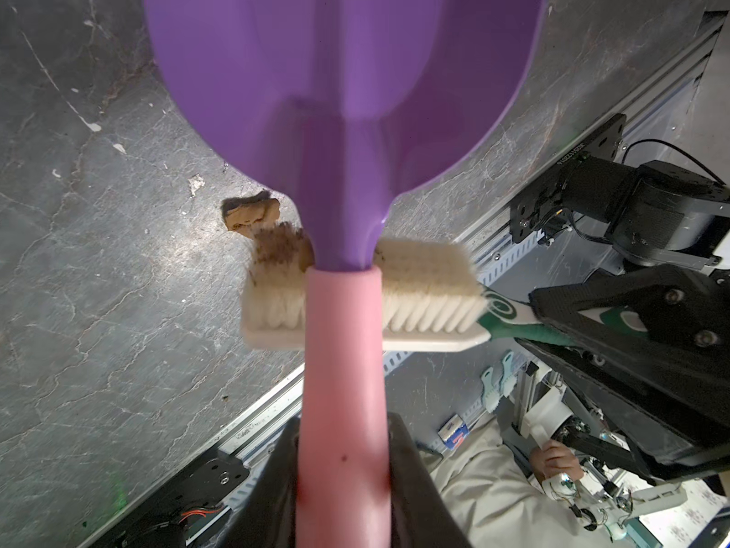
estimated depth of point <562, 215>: 446 mm
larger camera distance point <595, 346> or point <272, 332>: point <595, 346>
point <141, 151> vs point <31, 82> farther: point <141, 151>
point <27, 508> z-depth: 216 mm
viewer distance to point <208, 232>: 191 mm
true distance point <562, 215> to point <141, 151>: 491 mm
